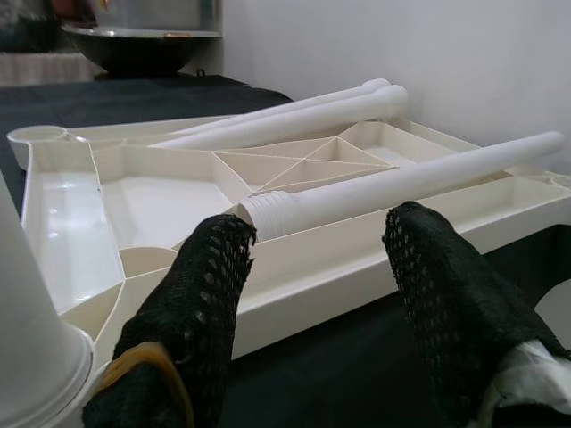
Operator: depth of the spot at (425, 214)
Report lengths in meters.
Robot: That's 0.09 m.
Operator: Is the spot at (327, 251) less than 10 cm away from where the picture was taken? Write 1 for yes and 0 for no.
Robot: 0
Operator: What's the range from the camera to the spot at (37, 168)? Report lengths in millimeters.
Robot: Roughly 332 mm from the viewpoint.
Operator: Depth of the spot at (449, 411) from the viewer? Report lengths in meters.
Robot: Depth: 0.07 m.
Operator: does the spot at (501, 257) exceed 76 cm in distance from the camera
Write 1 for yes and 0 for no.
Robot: 0
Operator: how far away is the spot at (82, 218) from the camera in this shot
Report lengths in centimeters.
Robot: Looks like 29 cm.
